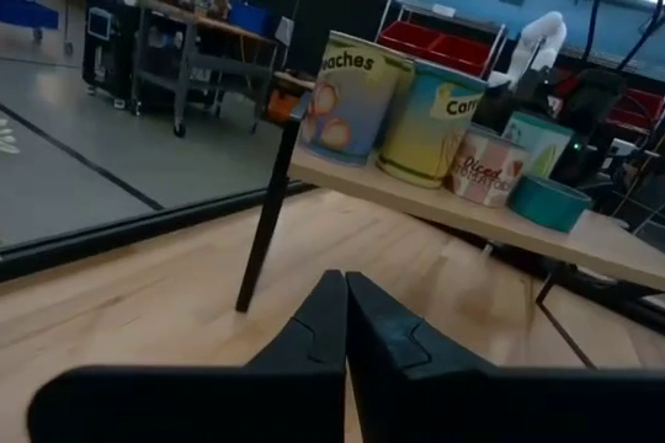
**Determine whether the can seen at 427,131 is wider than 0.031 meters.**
Yes.

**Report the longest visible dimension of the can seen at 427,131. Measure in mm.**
96 millimeters.

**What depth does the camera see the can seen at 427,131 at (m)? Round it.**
0.34 meters.

